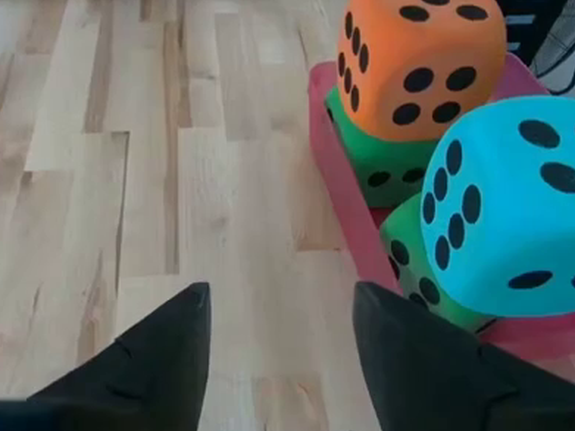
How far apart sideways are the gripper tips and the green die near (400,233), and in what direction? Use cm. 8.4 centimetres to the right
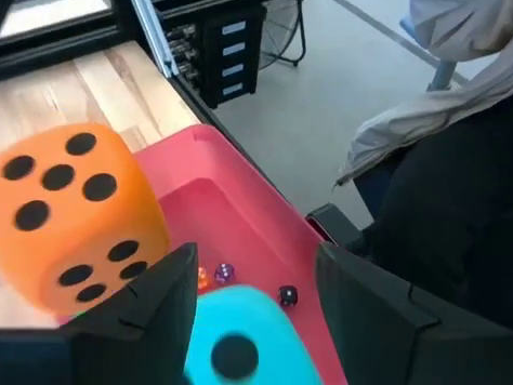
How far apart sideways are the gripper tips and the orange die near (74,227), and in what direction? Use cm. 7.9 centimetres to the left
